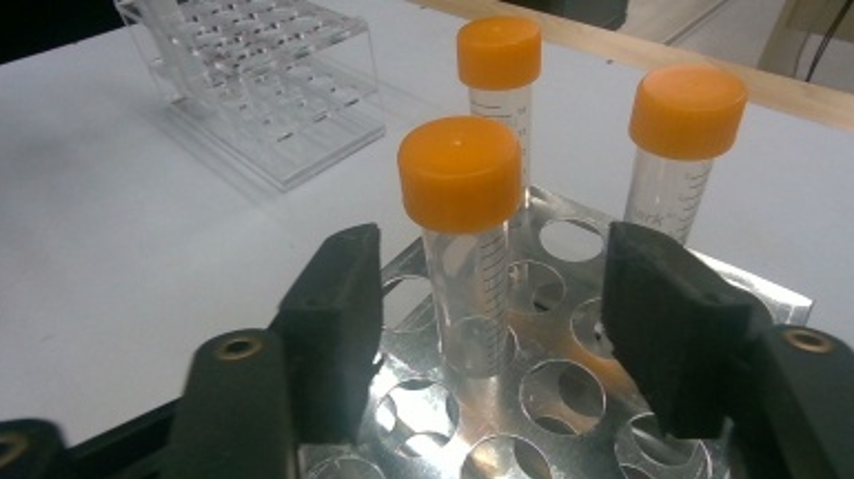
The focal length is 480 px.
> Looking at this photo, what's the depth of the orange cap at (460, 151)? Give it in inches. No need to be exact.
It's roughly 3 inches from the lens.
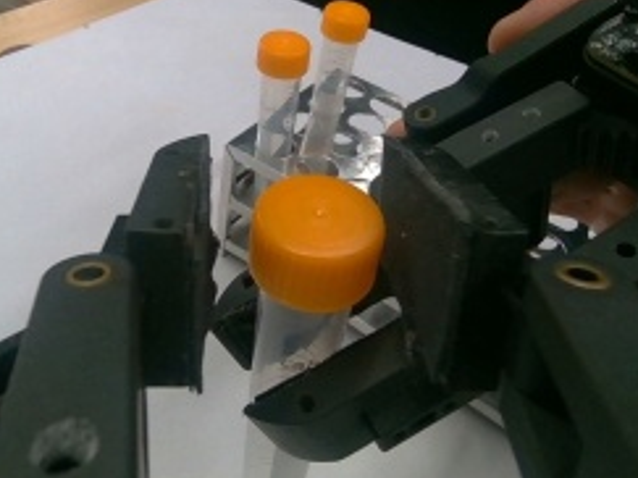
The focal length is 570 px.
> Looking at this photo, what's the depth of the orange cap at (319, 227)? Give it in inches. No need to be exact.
It's roughly 3 inches from the lens.
